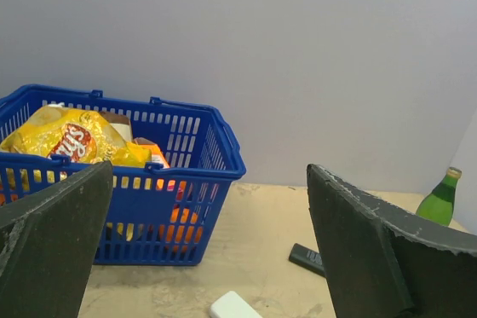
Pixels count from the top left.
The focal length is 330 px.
what's the forward distance to the white remote from the fingertips along the gripper's pointing direction
Use cm.
3.6
What's the horizontal offset of the white remote from the tool tip in this view, in cm? Positive means left.
-1.4
